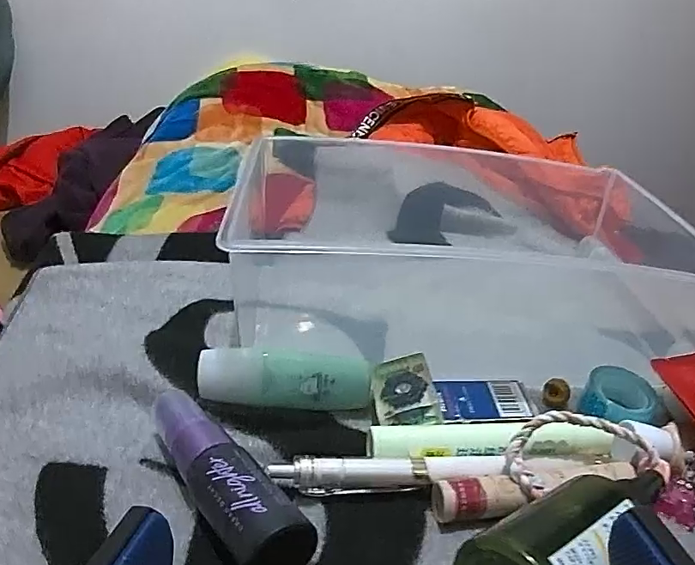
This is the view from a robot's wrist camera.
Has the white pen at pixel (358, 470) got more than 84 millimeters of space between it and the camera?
yes
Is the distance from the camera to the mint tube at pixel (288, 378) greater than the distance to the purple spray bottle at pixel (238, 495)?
yes
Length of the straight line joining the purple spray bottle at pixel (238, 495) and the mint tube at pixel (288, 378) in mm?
approx. 70 millimeters
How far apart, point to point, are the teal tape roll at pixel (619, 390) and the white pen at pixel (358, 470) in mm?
approx. 140 millimeters
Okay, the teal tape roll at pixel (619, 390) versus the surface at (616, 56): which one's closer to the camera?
the teal tape roll at pixel (619, 390)
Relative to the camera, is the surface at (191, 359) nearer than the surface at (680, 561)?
no
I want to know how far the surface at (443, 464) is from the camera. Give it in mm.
approx. 180 millimeters
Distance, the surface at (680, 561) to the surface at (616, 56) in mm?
approx. 2150 millimeters
